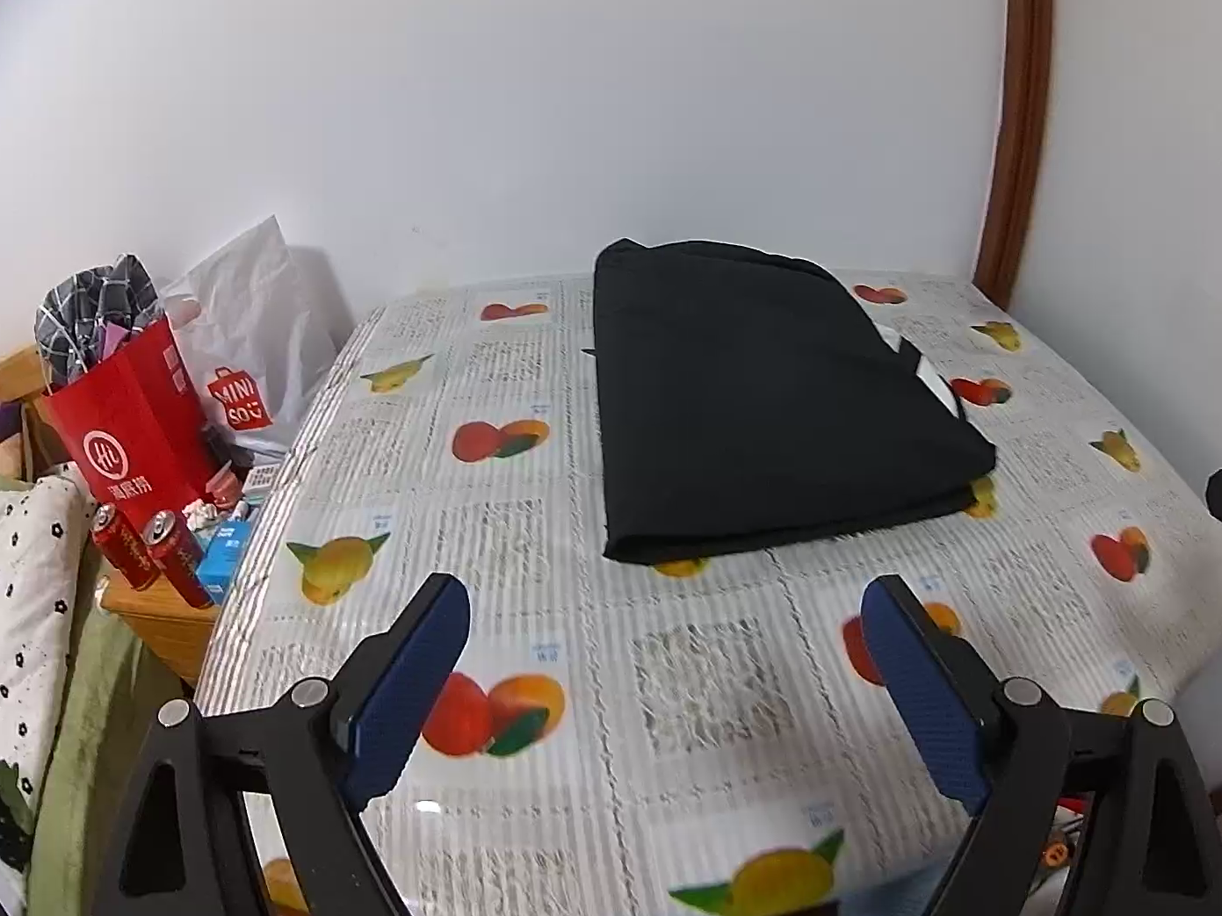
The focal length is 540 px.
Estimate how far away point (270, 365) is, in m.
0.561
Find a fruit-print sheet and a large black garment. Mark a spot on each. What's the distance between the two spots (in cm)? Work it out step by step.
Fruit-print sheet: pixel (661, 747), depth ≈ 24.7 cm
Large black garment: pixel (759, 414), depth ≈ 38.8 cm
Offset across the image ≈ 18.9 cm
Depth offset = 38.8 - 24.7 = 14.1 cm
Total distance = sqrt(offset across the image^2 + depth offset^2) = sqrt(18.9^2 + 14.1^2) = 23.6 cm
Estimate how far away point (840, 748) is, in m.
0.243
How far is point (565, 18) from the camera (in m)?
0.497
